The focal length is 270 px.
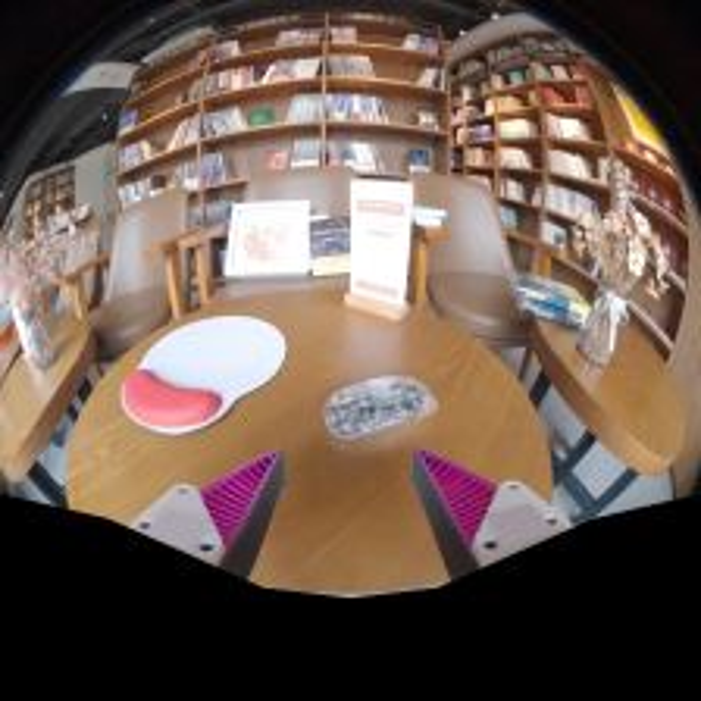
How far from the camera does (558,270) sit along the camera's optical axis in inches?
74.81

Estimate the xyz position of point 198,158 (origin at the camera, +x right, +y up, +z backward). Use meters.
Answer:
(-1.059, 1.333, -1.311)

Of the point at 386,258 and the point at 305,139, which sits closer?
the point at 386,258

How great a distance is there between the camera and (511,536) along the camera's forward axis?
0.202 feet

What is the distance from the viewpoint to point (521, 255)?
7.870ft

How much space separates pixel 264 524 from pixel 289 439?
15.0 cm

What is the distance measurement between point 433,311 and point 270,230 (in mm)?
632

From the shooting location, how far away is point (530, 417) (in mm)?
266

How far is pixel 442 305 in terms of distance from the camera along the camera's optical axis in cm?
76.8

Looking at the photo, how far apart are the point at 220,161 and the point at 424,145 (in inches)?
61.47

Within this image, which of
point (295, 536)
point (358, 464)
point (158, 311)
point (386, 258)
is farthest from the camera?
point (158, 311)

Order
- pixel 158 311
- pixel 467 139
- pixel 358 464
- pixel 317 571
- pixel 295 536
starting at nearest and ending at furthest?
1. pixel 317 571
2. pixel 295 536
3. pixel 358 464
4. pixel 158 311
5. pixel 467 139

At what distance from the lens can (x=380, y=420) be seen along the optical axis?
0.26 meters

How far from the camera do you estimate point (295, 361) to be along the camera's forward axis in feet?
1.15

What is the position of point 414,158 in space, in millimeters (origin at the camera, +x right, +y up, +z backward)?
(472, 1415, -1620)

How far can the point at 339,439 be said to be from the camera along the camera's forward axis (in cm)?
25.2

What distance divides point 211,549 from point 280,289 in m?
0.80

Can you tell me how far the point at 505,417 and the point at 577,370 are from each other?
21.6 cm

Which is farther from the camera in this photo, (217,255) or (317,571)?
(217,255)

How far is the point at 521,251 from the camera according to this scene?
7.862ft

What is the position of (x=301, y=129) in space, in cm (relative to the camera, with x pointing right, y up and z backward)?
(-35.1, 157.8, -146.3)

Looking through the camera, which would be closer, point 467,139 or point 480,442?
point 480,442

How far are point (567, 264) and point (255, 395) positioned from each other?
2.56 metres
